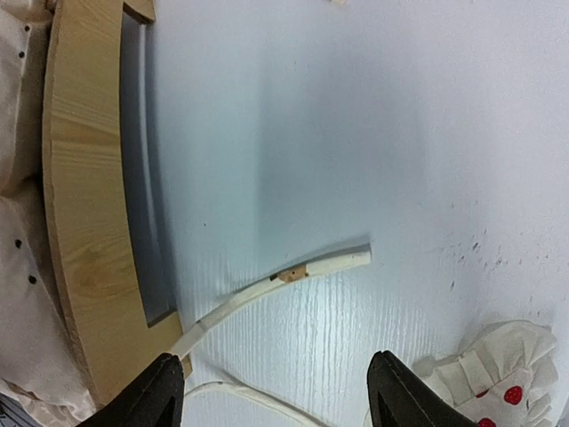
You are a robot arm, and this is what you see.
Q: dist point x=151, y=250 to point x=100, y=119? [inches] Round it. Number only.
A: 5
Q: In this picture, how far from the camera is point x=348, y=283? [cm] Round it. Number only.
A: 22
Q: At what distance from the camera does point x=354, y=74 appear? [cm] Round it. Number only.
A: 21
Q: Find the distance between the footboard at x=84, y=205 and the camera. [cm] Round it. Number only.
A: 16
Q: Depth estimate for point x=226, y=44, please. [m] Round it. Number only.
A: 0.22
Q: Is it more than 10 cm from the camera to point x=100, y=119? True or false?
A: true
